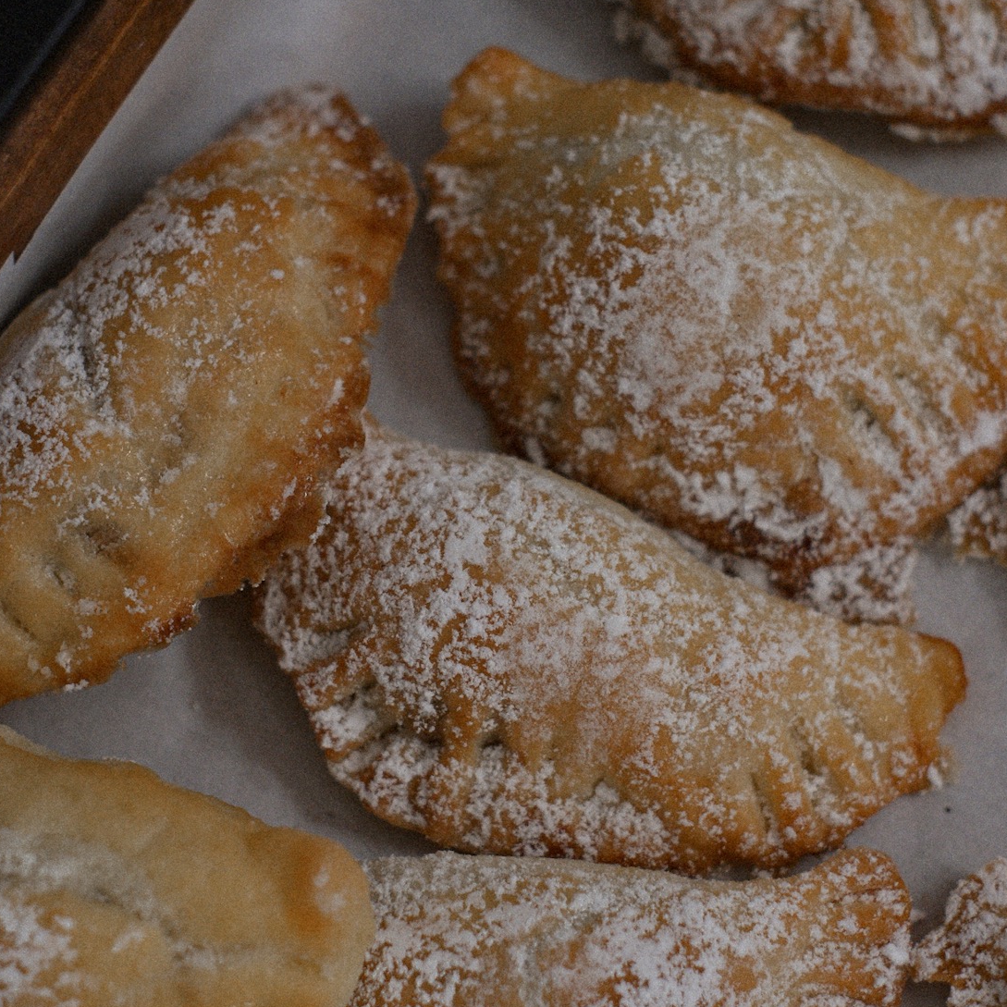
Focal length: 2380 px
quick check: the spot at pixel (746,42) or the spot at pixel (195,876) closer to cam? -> The spot at pixel (195,876)
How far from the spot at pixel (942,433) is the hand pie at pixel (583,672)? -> 0.075 metres
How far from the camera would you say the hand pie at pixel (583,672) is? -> 0.374 metres
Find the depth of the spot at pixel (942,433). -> 0.396 metres
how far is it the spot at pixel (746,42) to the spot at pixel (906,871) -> 0.143 metres
